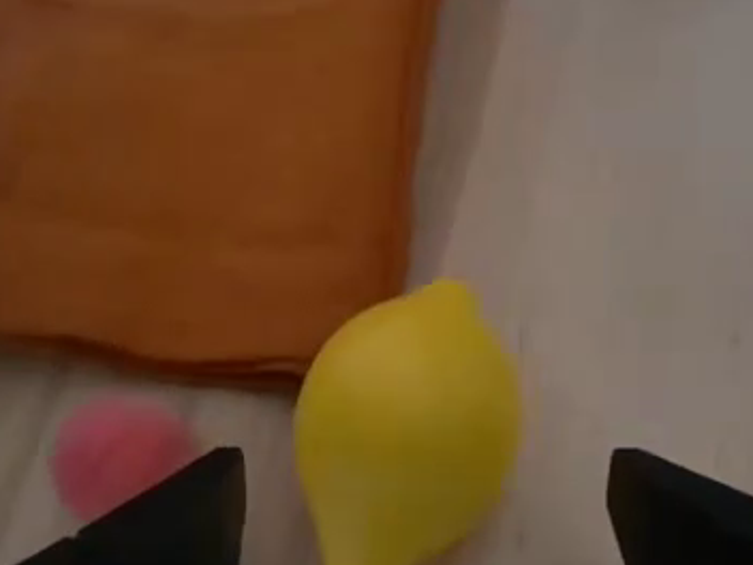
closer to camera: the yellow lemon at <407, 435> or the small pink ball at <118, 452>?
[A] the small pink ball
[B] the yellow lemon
B
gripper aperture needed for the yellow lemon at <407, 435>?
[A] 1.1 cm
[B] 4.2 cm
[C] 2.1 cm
B
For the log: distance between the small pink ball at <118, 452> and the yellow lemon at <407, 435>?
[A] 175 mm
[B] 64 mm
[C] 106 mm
B
